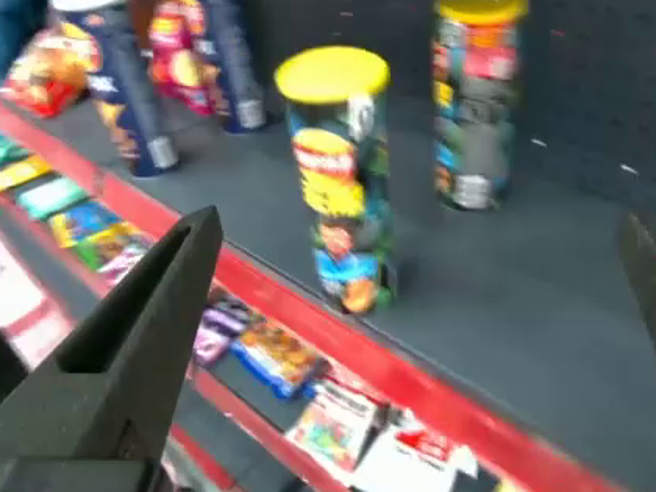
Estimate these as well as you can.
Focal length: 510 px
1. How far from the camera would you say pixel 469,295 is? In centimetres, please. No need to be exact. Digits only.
44
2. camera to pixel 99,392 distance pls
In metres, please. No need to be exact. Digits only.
0.08
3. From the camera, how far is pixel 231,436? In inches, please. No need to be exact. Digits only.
46
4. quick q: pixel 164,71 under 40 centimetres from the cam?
Nope.
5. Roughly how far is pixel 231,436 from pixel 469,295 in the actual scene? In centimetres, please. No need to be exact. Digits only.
89
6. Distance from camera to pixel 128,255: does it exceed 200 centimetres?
Nope.
